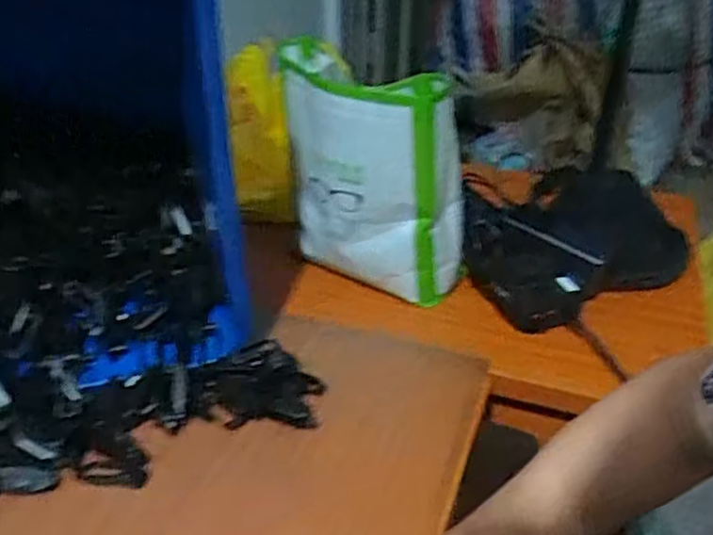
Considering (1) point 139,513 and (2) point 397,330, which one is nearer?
(1) point 139,513

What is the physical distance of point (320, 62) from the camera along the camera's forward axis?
80.8 cm

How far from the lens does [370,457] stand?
0.584m

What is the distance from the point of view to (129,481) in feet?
1.776

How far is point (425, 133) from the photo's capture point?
64.8 centimetres

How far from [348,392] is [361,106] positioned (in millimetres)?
279

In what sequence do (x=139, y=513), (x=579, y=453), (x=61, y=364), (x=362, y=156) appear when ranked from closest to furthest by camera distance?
(x=579, y=453)
(x=139, y=513)
(x=61, y=364)
(x=362, y=156)

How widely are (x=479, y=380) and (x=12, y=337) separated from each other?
0.445 meters

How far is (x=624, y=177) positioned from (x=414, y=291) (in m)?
0.456

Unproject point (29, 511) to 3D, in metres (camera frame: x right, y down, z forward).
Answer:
(-0.244, 0.182, 0.506)

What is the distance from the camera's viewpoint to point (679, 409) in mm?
423

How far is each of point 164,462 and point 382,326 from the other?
28.2 cm

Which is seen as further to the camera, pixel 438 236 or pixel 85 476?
pixel 438 236

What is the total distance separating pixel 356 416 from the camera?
0.619 meters

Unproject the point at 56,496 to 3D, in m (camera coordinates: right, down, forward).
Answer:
(-0.230, 0.176, 0.522)

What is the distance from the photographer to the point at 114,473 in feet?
1.782

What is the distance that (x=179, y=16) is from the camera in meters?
0.492

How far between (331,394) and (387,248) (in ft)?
0.618

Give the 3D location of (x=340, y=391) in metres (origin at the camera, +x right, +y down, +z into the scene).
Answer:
(-0.015, 0.117, 0.639)

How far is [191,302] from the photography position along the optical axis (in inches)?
27.94

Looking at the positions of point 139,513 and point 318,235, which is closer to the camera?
point 139,513

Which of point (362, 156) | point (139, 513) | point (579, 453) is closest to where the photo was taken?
point (579, 453)

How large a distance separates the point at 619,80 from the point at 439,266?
1222mm
